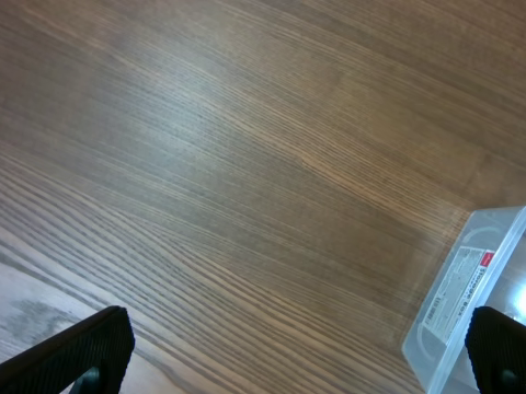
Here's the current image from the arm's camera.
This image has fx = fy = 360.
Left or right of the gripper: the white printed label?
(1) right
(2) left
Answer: (1) right
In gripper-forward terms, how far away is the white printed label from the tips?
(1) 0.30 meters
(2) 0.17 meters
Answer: (2) 0.17 meters
